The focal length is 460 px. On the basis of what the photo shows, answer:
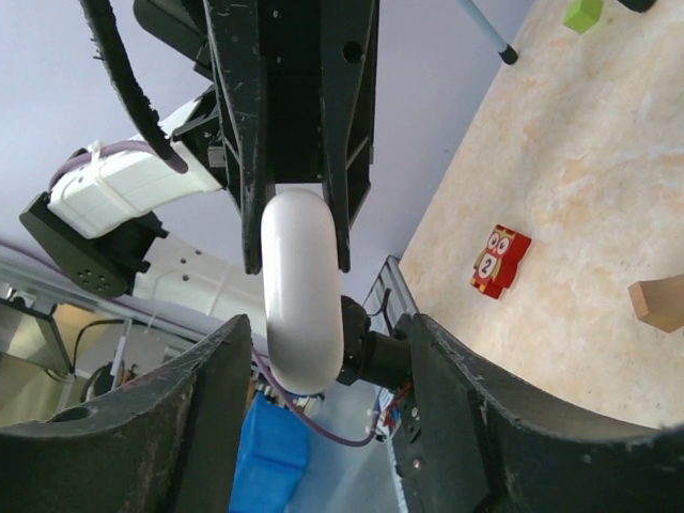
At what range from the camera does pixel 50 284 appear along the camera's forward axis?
2.680ft

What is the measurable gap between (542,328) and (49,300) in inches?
32.32

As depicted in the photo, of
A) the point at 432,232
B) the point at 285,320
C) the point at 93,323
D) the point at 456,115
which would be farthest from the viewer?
the point at 93,323

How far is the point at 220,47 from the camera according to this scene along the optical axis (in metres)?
0.167

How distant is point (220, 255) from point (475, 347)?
1.655ft

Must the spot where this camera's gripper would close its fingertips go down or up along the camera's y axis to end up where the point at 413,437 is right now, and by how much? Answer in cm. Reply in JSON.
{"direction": "down", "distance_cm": 17.6}

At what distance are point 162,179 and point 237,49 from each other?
0.221m

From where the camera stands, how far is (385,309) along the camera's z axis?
0.764m

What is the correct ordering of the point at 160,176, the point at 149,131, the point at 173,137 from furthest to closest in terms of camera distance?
the point at 160,176 → the point at 173,137 → the point at 149,131

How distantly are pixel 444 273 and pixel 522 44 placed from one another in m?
0.346

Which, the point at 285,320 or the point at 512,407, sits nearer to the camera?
the point at 512,407

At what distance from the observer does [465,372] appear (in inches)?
3.77

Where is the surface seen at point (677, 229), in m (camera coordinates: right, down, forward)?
(0.218, -0.018, 0.297)

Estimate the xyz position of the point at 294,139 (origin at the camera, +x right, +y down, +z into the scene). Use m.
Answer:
(-0.022, -0.054, 0.213)

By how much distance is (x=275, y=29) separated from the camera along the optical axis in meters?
0.187

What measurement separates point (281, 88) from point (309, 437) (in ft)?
2.648

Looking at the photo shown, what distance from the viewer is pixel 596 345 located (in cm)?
32.3

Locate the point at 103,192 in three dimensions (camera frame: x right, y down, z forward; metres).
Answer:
(-0.201, -0.053, 0.388)

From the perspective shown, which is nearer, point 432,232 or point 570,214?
point 570,214

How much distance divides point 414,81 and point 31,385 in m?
3.652

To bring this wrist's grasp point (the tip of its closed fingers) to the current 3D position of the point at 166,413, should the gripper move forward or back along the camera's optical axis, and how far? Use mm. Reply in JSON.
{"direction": "back", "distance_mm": 74}

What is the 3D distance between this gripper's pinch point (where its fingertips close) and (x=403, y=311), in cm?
55.6

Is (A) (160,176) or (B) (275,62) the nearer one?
(B) (275,62)

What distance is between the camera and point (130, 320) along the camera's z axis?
2.671 feet

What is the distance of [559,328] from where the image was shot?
0.366 meters

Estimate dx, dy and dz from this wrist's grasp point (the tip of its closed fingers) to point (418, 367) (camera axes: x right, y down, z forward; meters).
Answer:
(0.025, 0.011, -0.015)

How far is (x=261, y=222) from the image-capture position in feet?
0.514
